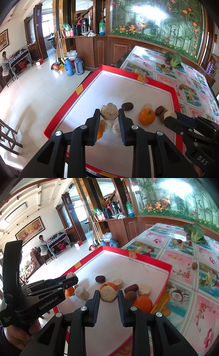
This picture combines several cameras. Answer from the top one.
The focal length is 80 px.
Operator: the dark date at column 127, row 106 how wide
(in mm)
Robot: About 18 mm
Operator: What's the as-the-crow-flies distance from the dark date at column 127, row 106 to the tan hexagonal chunk at column 109, row 113? (in mm)
Robot: About 75 mm
Operator: If I'm looking through this camera, how far away is the dark date at column 127, row 106? (in mm)
Robot: About 174 mm
Operator: Tell me the distance from the viewpoint to the tan hexagonal chunk at column 109, row 113. (in mm)
Robot: About 110 mm
Operator: Compute the depth of the red-rimmed tray at column 137, row 78 in camera coordinates. (in mm)
Robot: About 253 mm
